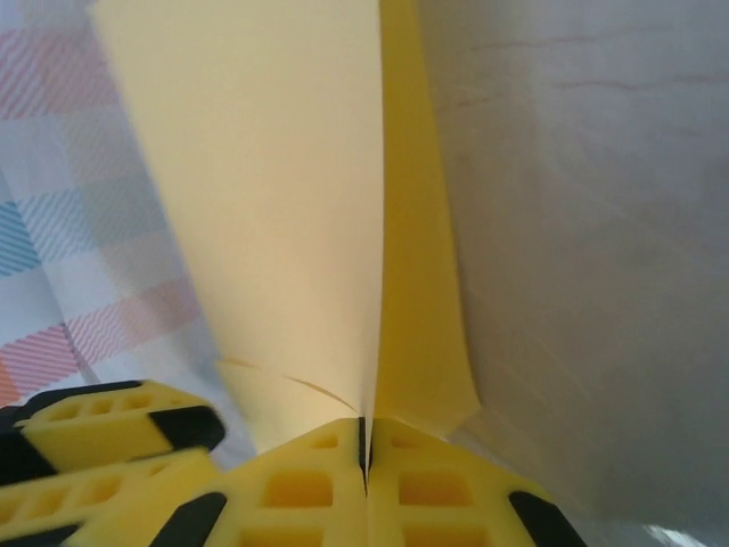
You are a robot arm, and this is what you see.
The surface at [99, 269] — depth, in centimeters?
29.3 centimeters
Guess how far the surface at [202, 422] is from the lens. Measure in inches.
6.3 inches
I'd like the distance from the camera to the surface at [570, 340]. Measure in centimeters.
6.6 centimeters
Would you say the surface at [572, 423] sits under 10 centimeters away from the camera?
yes
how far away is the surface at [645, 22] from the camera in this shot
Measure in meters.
0.046 meters
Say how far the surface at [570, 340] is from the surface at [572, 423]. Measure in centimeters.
1.5 centimeters
